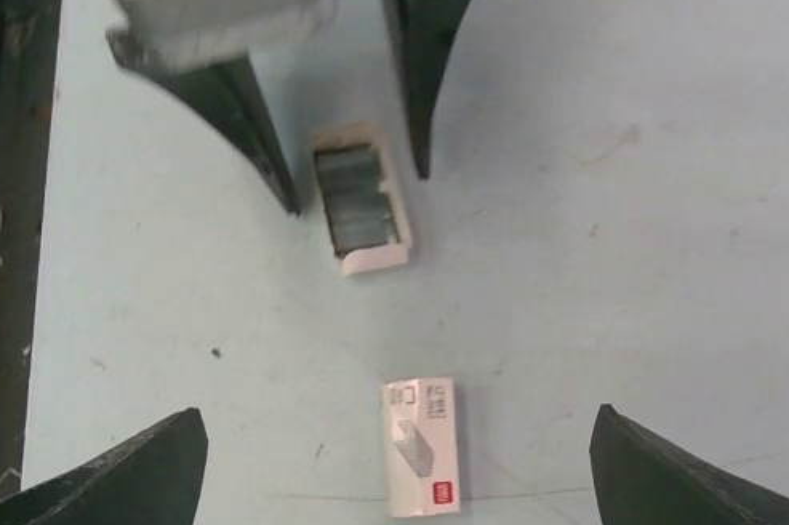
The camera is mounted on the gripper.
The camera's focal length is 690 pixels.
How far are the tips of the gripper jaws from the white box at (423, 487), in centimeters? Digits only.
12.6
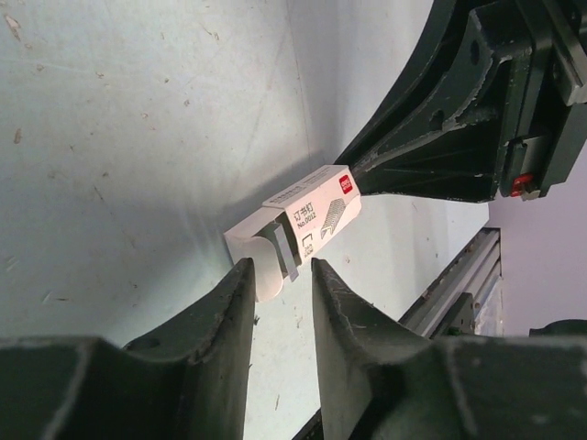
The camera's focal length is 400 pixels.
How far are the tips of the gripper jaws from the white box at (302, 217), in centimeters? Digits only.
3.3
